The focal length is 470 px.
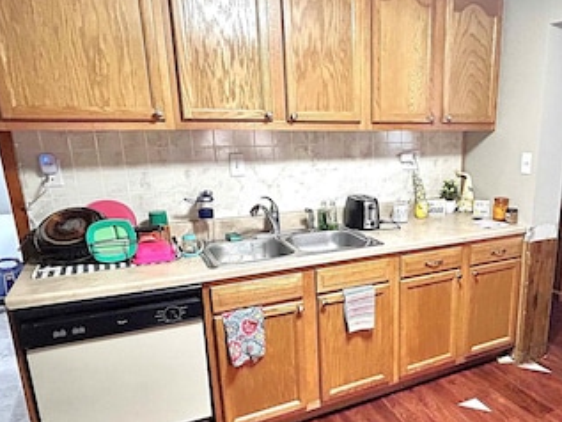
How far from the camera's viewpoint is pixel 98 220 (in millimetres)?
2254

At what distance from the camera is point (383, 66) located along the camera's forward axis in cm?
247

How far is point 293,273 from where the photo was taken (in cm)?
210

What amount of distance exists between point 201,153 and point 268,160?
1.12 ft

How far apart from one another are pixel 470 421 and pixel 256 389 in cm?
107

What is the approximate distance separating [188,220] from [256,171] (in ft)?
1.42

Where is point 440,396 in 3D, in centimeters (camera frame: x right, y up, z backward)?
(88, -102, -236)

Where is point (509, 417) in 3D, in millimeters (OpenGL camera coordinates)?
(1157, -1054, -2086)

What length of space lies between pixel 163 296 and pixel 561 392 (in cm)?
210

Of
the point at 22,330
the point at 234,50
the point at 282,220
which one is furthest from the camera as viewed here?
the point at 282,220

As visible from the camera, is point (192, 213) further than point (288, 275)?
Yes

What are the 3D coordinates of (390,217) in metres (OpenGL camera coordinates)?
(0.70, -0.04, -2.83)

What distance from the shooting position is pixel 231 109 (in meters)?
2.28

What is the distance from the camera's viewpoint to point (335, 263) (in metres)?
2.14

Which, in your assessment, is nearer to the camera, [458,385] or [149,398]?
[149,398]

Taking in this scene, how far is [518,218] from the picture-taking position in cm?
251

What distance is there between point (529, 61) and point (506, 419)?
1.94m

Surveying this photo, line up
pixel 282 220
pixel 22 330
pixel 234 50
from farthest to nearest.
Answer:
pixel 282 220, pixel 234 50, pixel 22 330

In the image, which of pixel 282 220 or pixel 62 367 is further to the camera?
pixel 282 220

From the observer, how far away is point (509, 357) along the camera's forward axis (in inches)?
104

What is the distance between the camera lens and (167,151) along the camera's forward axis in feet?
8.27

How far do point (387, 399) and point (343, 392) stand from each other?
0.31 metres

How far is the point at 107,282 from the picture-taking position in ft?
6.37
